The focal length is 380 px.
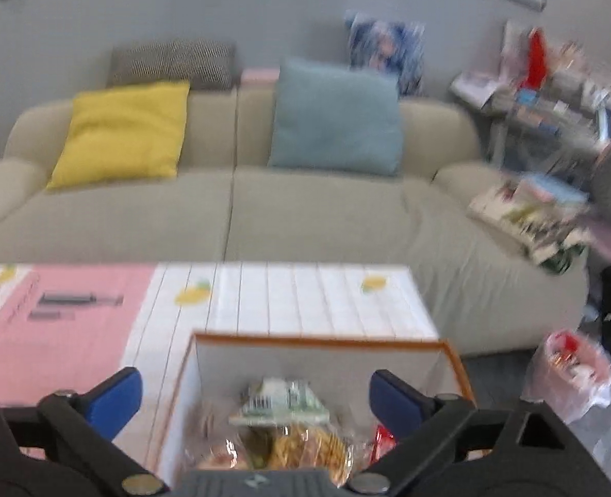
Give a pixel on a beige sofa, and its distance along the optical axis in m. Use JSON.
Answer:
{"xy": [232, 212], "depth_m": 0.981}

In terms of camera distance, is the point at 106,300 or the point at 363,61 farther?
the point at 363,61

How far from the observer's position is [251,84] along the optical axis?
1403 millimetres

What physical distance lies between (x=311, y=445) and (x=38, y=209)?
1.034 m

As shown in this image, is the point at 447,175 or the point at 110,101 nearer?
the point at 110,101

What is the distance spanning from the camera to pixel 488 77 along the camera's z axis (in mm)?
1365

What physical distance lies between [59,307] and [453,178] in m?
1.283

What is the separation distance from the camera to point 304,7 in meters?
1.330

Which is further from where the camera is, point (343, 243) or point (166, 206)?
point (166, 206)

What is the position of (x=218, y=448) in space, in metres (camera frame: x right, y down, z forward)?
(-0.081, 0.195, 0.336)

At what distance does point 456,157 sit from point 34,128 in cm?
169.0

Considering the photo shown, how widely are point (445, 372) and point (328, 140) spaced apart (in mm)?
970

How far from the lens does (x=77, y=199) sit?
0.984 metres

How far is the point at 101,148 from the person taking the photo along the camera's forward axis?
3.566ft

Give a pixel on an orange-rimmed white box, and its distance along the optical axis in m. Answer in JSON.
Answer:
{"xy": [325, 342], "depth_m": 0.414}

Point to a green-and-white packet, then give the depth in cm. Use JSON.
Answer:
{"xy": [279, 401], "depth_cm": 38.1}

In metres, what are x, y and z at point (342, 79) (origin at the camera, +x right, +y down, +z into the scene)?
(0.142, -0.591, 1.263)

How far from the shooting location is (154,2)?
1246mm

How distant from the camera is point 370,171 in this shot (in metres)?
1.251

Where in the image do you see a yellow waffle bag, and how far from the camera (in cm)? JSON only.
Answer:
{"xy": [310, 450], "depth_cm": 33.1}

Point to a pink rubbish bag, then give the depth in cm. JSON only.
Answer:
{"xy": [573, 372], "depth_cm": 79.1}

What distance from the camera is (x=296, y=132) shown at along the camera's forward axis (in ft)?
4.092
